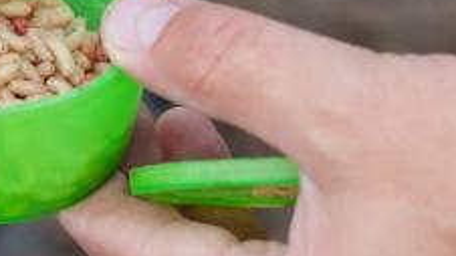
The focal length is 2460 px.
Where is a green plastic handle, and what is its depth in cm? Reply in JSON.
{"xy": [218, 182], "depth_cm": 52.0}
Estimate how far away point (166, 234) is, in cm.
56.4
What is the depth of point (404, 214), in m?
0.53
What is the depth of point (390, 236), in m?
0.53
